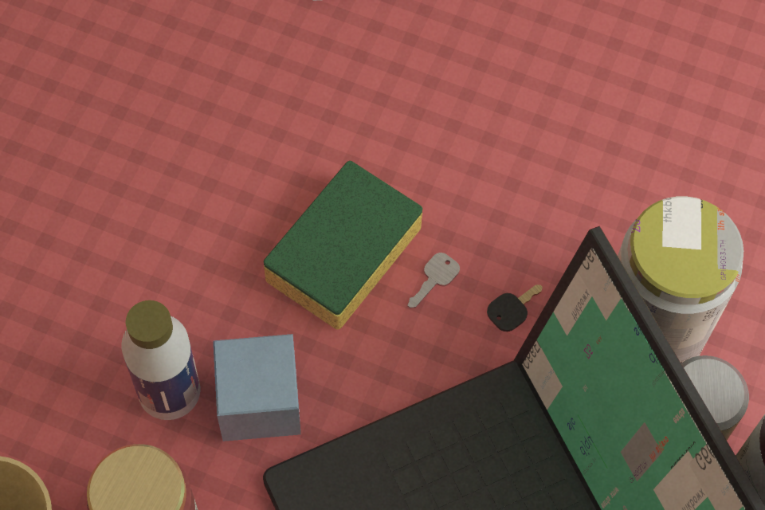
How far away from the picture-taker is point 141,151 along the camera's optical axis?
1.233 meters

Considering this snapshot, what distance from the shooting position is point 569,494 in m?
1.103

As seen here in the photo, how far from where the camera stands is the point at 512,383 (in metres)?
1.140

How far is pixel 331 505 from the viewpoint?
1.097 metres

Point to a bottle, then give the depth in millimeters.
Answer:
(160, 361), 1046 millimeters

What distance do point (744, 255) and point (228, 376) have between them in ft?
1.360

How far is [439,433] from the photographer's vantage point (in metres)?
1.121

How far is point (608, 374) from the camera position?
3.350ft

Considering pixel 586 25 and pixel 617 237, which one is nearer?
pixel 617 237

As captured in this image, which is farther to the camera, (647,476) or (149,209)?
(149,209)

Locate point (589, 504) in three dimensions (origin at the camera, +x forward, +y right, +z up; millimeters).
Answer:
(1101, 147, -178)

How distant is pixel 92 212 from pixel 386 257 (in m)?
0.235

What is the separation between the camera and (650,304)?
1040mm

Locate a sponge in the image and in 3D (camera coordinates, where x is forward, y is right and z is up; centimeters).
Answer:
[343,244], at (116.2, -3.0, 0.8)

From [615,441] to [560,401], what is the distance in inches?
2.70

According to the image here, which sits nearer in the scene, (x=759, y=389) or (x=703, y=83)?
(x=759, y=389)

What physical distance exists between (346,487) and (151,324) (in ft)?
0.625

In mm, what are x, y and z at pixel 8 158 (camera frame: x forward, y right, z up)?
(1228, -297, 77)

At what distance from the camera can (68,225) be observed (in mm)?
1203
